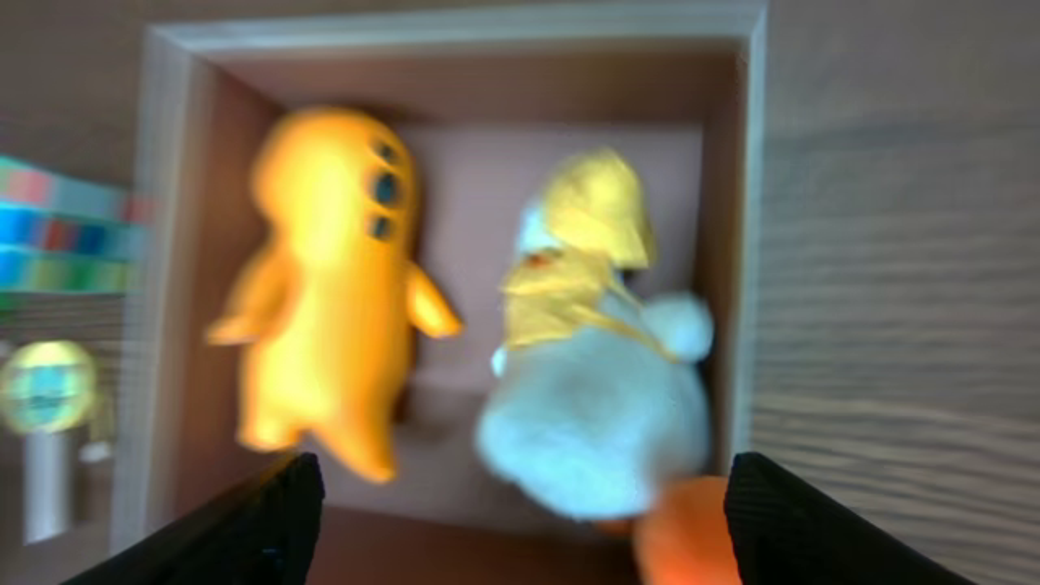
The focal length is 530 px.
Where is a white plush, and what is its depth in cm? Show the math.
Position in the image: (593, 431)
Opposite edges: (486, 407), (706, 407)
Size in pixels = 706 - 486 = 220 px
True size ~ 7.2 cm
Distance = focal length * true size / size in pixels = 530 * 7.2 / 220 = 17.3 cm
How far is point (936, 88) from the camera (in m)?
0.22
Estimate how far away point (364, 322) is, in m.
0.20
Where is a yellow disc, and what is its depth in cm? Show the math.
Position in the image: (49, 397)
Opposite edges: (47, 342), (47, 431)
Size in pixels = 431 - 342 = 89 px
True size ~ 4.8 cm
Distance = focal length * true size / size in pixels = 530 * 4.8 / 89 = 28.6 cm
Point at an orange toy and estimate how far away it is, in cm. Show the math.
Position in the image: (333, 291)
Opposite edges: (307, 429), (390, 130)
Size in pixels = sqrt((390 - 307)**2 + (429 - 130)**2) = 310 px
True size ~ 12.2 cm
Distance = focal length * true size / size in pixels = 530 * 12.2 / 310 = 20.9 cm
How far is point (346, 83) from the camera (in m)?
0.20
